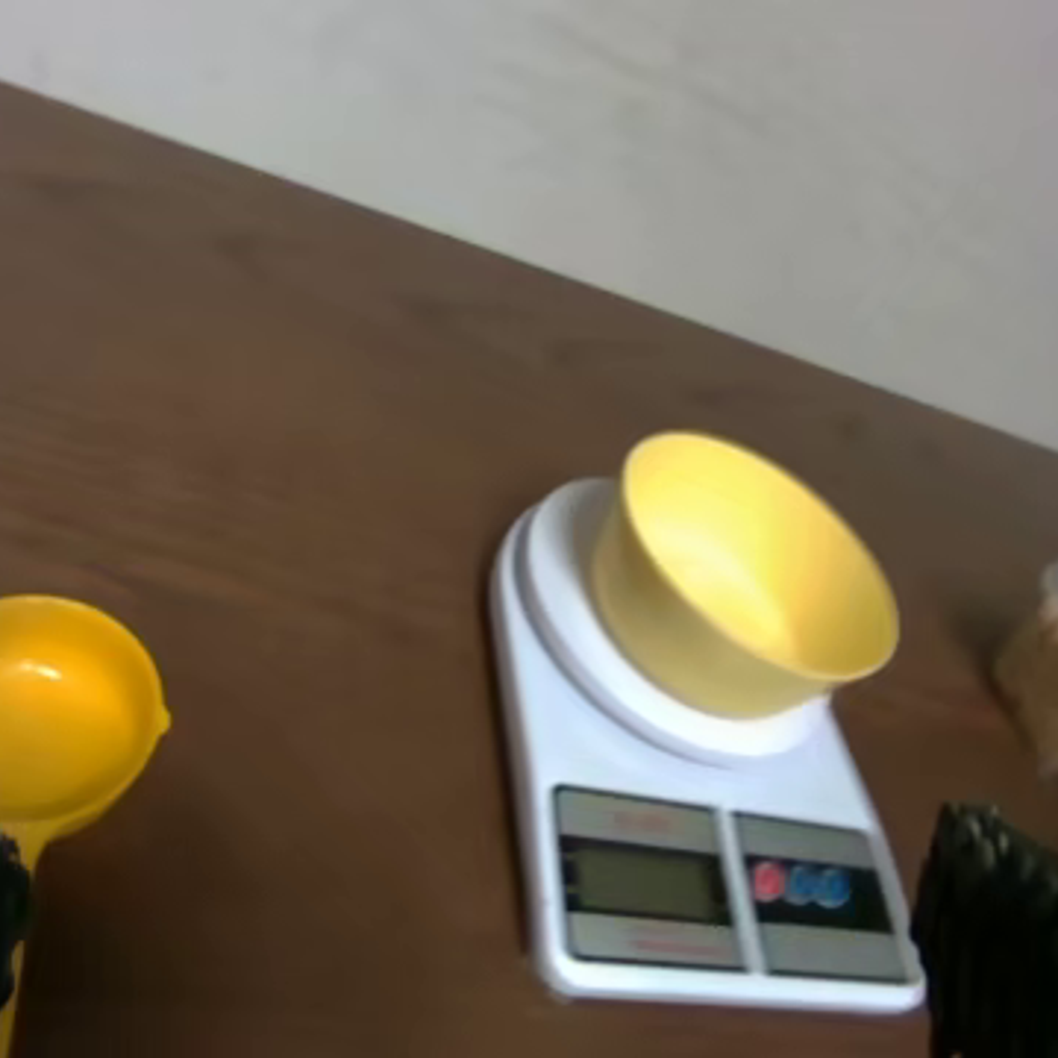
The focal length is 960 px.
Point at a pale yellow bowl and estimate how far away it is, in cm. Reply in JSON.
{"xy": [739, 583], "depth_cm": 40.2}
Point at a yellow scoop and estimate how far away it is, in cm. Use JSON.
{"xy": [24, 706], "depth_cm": 26.8}
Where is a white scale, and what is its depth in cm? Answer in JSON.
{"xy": [712, 877], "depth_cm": 31.9}
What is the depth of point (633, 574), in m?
0.325
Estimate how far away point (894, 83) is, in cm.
58.8
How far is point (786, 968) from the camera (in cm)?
31.0
